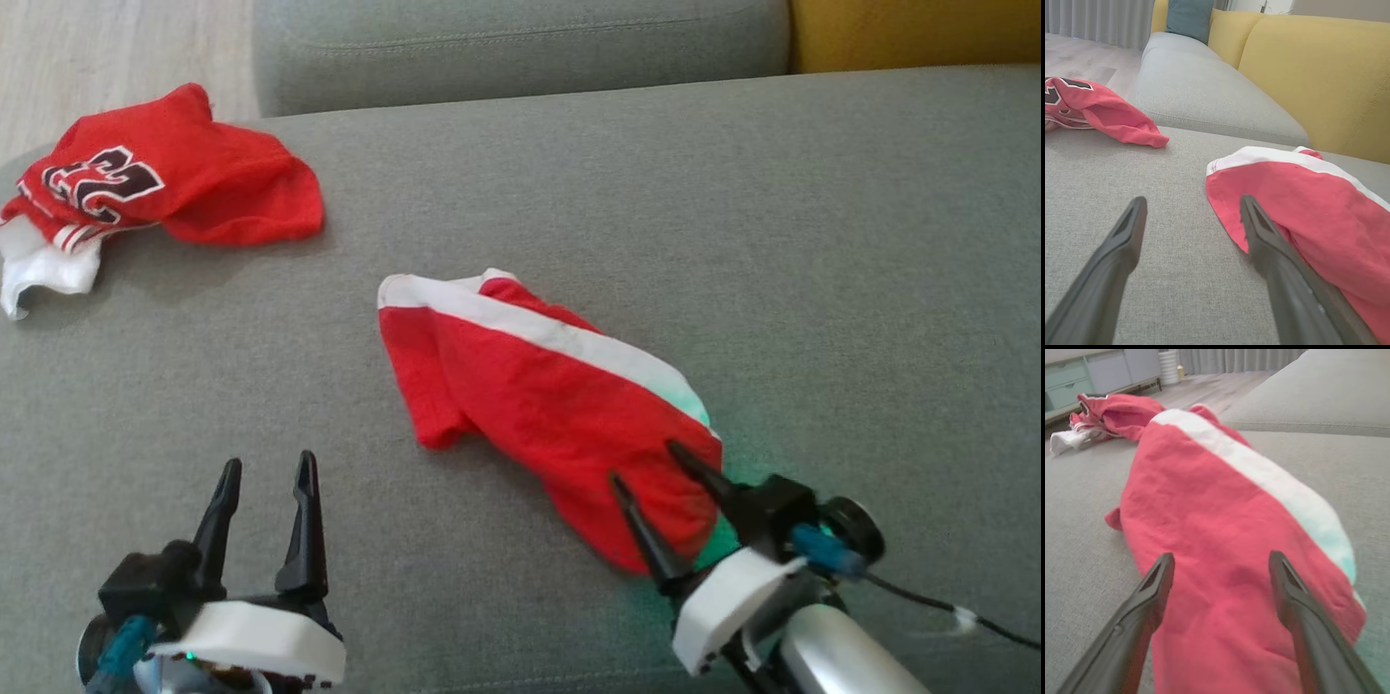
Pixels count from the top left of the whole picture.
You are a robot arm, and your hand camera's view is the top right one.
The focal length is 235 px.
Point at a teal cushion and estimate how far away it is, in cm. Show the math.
Position in the image: (1189, 18)
Endpoints: (1167, 16), (1209, 22)
Apparent span = sqrt((1209 - 1167)**2 + (22 - 16)**2) = 42 px
Physical span ~ 44.1 cm
Depth = focal length * physical span / apparent span = 235 * 44.1 / 42 = 246.8 cm
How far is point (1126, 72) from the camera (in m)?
2.16
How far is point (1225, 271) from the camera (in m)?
0.21
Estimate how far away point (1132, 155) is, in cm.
32.0
